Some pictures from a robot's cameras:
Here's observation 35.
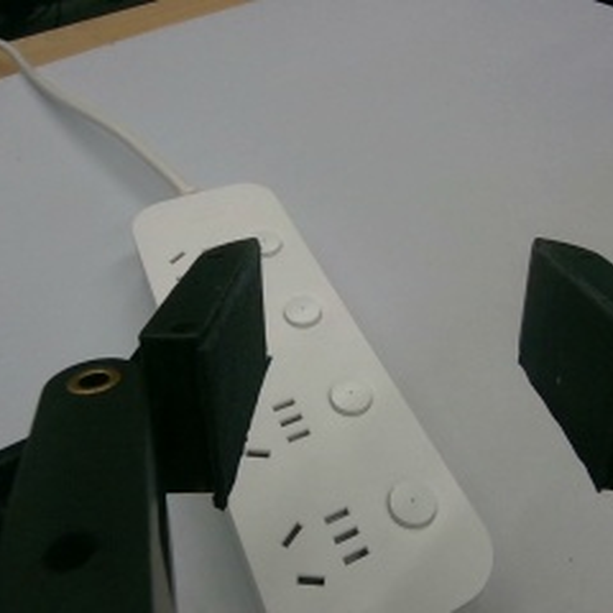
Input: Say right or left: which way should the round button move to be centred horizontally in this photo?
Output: left
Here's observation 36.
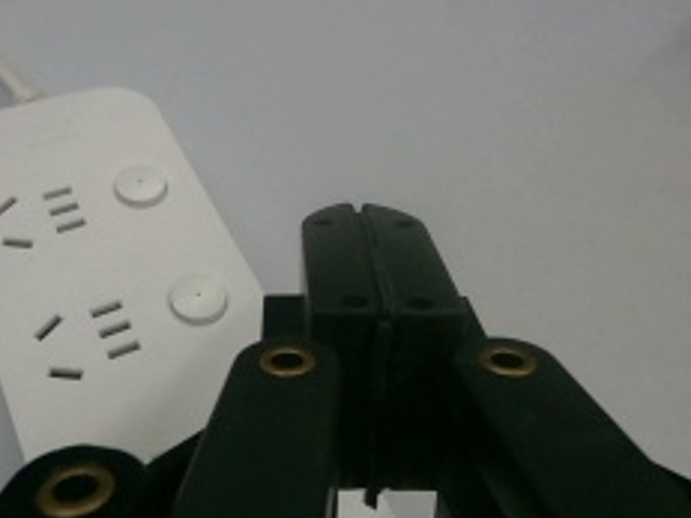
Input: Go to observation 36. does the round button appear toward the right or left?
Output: left
